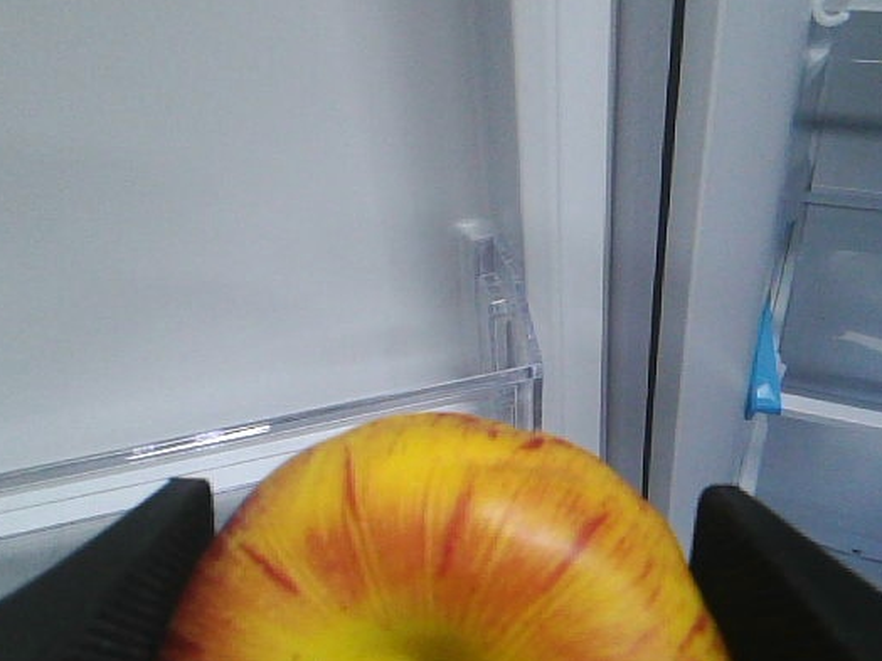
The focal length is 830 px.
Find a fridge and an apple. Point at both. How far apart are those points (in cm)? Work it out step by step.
Fridge: pixel (657, 214), depth: about 32.7 cm
Apple: pixel (445, 589), depth: about 8.5 cm
Offset across the image: about 10.7 cm
Depth offset = 32.7 - 8.5 = 24.2 cm
Distance = sqrt(offset across the image^2 + depth offset^2) = sqrt(10.7^2 + 24.2^2) = 26.5 cm
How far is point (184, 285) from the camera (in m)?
0.326
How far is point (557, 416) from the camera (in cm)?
30.9
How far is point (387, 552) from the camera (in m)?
0.086
